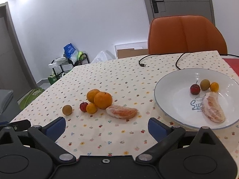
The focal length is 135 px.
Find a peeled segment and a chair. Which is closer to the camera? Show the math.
Peeled segment: at (122, 111), depth ≈ 26.7 cm
Chair: at (186, 35), depth ≈ 60.9 cm
Comparison: 26.7 < 60.9
Closer: peeled segment
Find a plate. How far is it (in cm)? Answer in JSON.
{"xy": [165, 97], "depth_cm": 26.6}
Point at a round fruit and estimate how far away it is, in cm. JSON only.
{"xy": [67, 110], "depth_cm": 32.8}
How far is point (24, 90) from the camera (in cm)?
257.1
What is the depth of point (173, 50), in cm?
61.6
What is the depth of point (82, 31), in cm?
190.0
